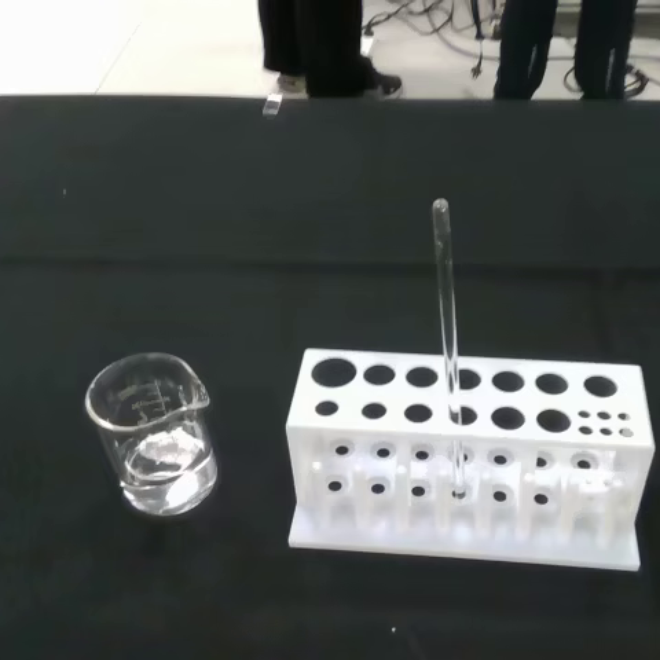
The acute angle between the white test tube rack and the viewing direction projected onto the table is 77 degrees.
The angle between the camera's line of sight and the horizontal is 42 degrees.
